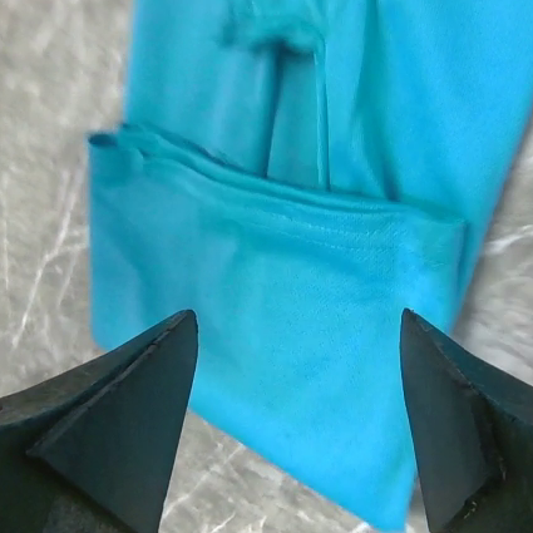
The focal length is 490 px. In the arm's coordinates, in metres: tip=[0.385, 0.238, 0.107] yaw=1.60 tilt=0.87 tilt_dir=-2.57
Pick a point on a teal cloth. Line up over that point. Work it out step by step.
Teal cloth: at (299, 177)
Going straight down, the gripper lands at: (392, 282)
Gap right in the image ≈ -0.052 m
Gap up in the image ≈ 0.045 m
Image right, in the arm's axes = (cos(yaw), sin(yaw)) = (cos(1.60), sin(1.60)) = (-0.029, 1.000)
Image up, in the arm's axes = (-sin(yaw), cos(yaw)) = (-1.000, -0.029)
Move = gap right · image right + gap up · image up = -0.052 · (-0.029, 1.000) + 0.045 · (-1.000, -0.029) = (-0.043, -0.053) m
New position = tip + move = (0.385, 0.238) + (-0.043, -0.053) = (0.342, 0.185) m
Length of the move = √((-0.043)² + (-0.053)²) = 0.068 m
Lined up before the move (within 0.02 m)? 0.068 ≥ 0.02, so no
